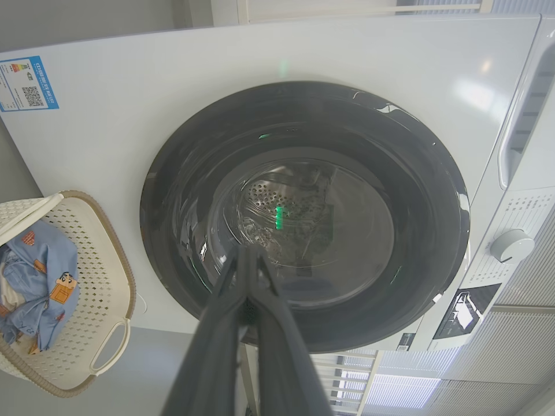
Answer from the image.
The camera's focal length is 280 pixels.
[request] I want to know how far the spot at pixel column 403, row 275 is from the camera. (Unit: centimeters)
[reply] about 44.3 cm
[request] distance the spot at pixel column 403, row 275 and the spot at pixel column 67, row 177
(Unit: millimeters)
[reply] about 536 mm
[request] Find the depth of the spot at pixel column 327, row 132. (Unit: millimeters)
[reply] about 334 mm
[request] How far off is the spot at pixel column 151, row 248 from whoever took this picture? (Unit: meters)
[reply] about 0.427 m
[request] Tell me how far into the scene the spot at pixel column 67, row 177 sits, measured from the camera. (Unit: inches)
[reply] about 16.3 in
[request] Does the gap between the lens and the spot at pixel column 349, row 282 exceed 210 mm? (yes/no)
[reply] yes
